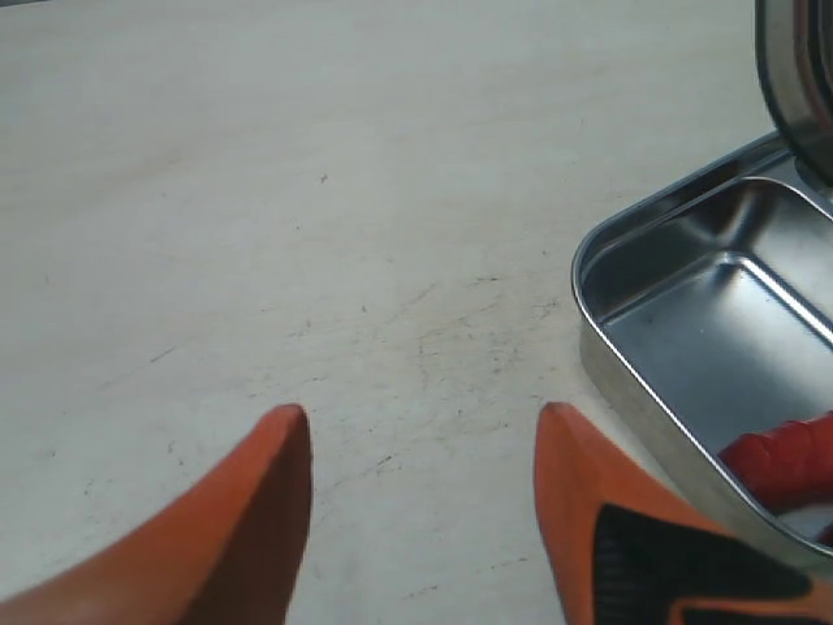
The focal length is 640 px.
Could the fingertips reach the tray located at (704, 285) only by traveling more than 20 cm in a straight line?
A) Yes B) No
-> A) Yes
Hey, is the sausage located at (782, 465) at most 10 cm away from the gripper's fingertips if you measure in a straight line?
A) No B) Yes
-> A) No
